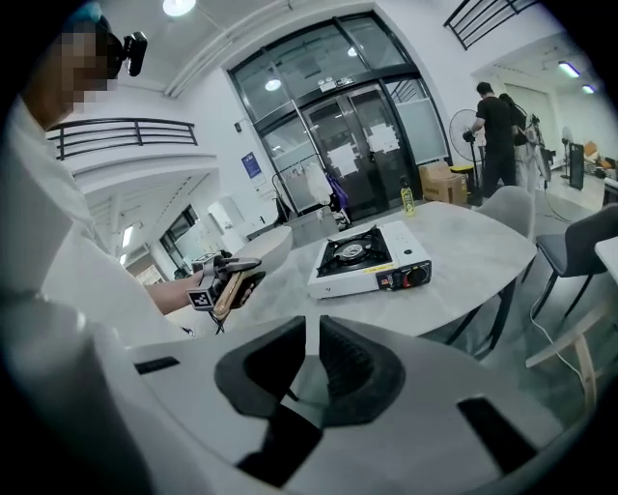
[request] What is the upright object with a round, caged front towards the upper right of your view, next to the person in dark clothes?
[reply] It is an electric fan.
[request] Out of pixel (378, 156) and the stove at pixel (371, 262), which one is the farther away?
[reply] pixel (378, 156)
[request] Between pixel (435, 175) and pixel (286, 149), which is further from where the shot was taken?
[reply] pixel (286, 149)
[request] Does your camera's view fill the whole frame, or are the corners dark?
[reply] The corners are dark, as the wide-angle view is cut off by a rounded black border.
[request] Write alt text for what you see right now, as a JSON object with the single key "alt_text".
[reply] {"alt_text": "Wide-angle view past a gripper's black jaws towards a pale table with a portable gas stove on it, with a person in white at the left and tall glass doors behind."}
[request] Say the depth of pixel (338, 186).
[reply] around 245 centimetres
